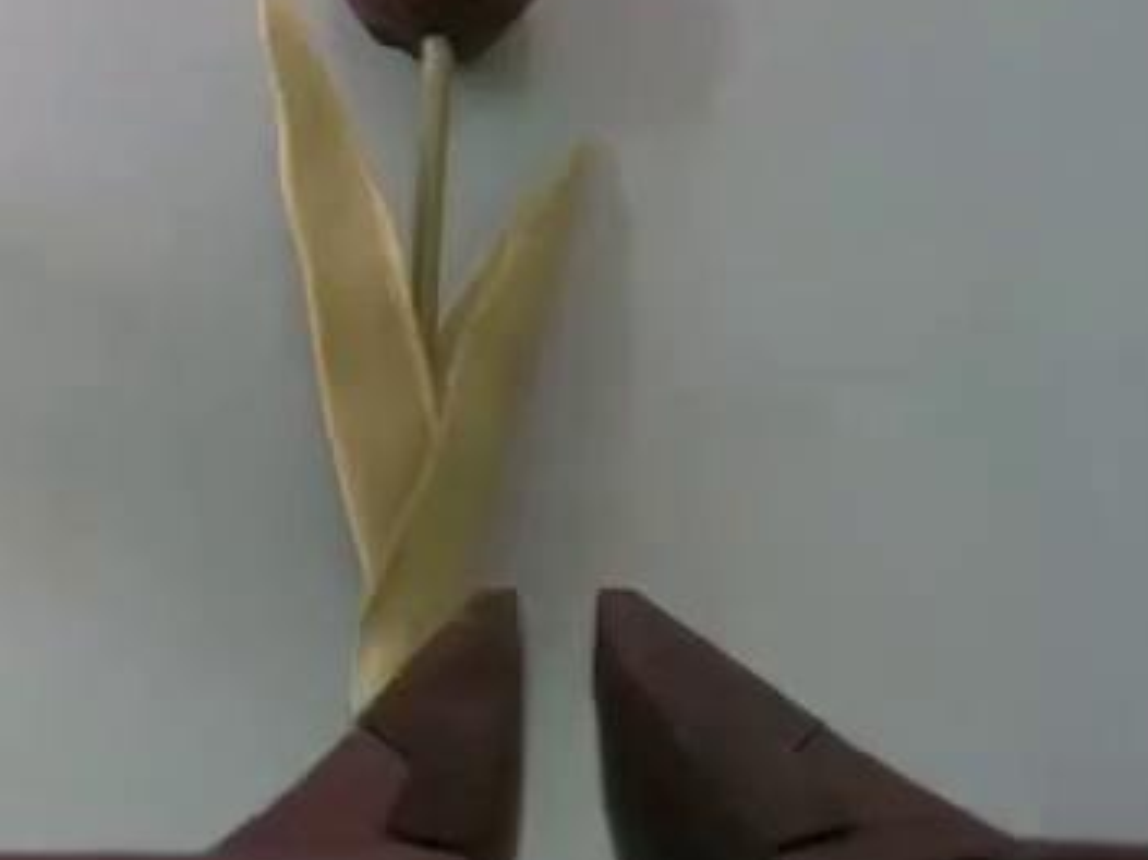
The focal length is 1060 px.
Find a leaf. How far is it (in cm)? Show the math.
Pixel: (358, 302)
Endpoints: (304, 284), (404, 264)
Apparent span = sqrt((404 - 304)^2 + (284 - 264)^2) = 102 px
Actual span: about 1.7 cm
Depth = focal length * actual span / apparent span = 1060 * 1.7 / 102 = 17.7 cm
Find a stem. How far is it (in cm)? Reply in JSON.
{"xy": [439, 63], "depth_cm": 17.8}
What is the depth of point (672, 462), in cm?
17.5
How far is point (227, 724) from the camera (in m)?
0.173
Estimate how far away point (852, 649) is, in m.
0.170
